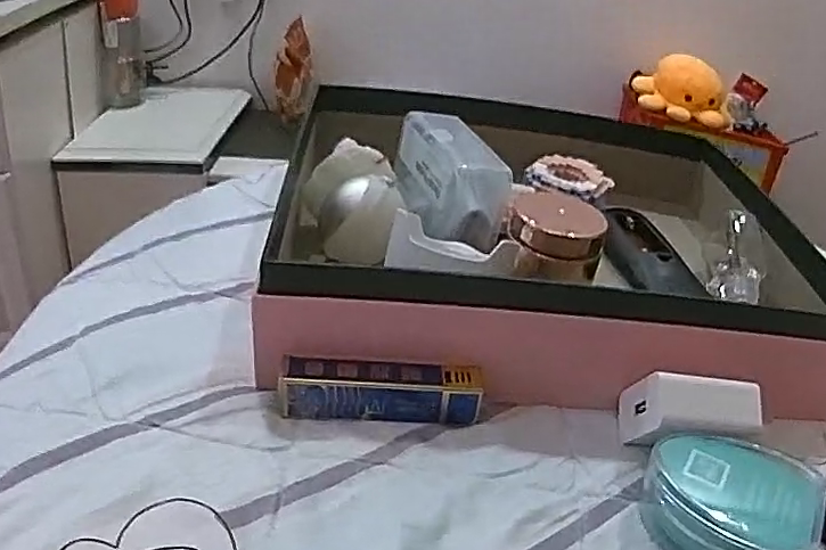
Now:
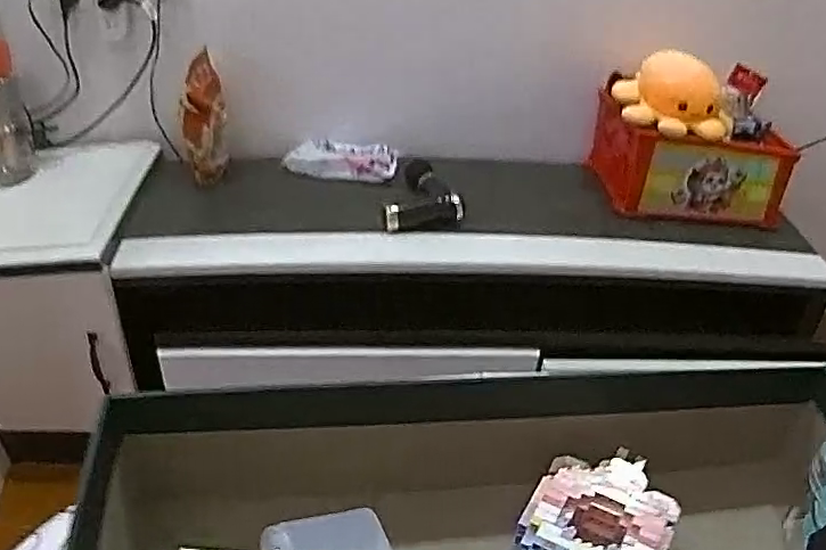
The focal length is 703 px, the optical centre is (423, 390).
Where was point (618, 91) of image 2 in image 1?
[637, 84]
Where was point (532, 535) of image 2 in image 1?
[530, 172]
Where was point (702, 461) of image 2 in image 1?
[633, 184]
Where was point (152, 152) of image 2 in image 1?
[244, 98]
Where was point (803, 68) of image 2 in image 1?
[802, 83]
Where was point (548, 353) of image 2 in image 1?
hidden
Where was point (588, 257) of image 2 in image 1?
hidden
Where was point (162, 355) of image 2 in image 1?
hidden
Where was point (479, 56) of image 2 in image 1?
[525, 48]
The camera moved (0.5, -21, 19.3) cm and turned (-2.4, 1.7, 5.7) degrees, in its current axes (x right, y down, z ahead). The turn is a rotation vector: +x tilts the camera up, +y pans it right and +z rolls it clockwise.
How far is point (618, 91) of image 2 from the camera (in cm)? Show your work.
In image 1: (637, 84)
Lens distortion: too large to triangulate
Estimated depth: about 105.9 cm
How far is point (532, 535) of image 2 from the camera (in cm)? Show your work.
In image 1: (530, 172)
Lens distortion: too large to triangulate
Estimated depth: about 23.0 cm
